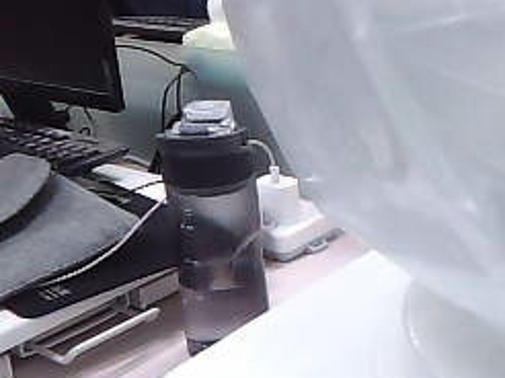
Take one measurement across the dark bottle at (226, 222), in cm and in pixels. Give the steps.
Actual size ≈ 6.2 cm
Opposite edges: (179, 229), (260, 218)
Size in the image = √((260 − 179)² + (229 − 218)²) = 82 px
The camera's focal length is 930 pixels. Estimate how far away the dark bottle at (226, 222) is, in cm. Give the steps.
Depth = focal length × actual size / size in the image = 930 × 6.2 / 82 = 70.3 cm
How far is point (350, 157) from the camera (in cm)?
24.4
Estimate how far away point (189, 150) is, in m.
0.67
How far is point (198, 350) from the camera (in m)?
0.76
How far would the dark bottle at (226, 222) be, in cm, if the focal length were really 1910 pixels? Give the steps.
Depth = focal length × actual size / size in the image = 1910 × 6.2 / 82 = 144.4 cm
